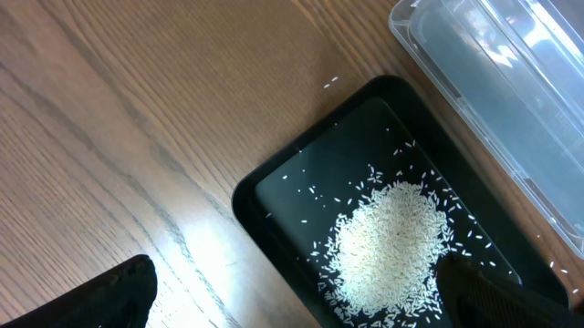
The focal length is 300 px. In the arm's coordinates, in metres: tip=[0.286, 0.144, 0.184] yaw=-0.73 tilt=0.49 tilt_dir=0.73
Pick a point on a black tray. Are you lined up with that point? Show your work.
Black tray: pixel (381, 119)
Spot straight below the gripper: (281, 206)
Error right in the image ≈ 0.097 m
Error up in the image ≈ 0.085 m
Image right, in the arm's axes = (cos(yaw), sin(yaw)) = (cos(-0.73), sin(-0.73)) = (0.745, -0.667)
Image up, in the arm's axes = (-sin(yaw), cos(yaw)) = (0.667, 0.745)
Move = error right × image right + error up × image up = 0.097 × (0.745, -0.667) + 0.085 × (0.667, 0.745) = (0.129, -0.001) m
Goal = tip + move = (0.286, 0.144) + (0.129, -0.001) = (0.415, 0.143) m
Length of the move = √(0.129² + (-0.001)²) = 0.129 m
Lined up (within 0.02 m)? 0.129 ≥ 0.02, so no
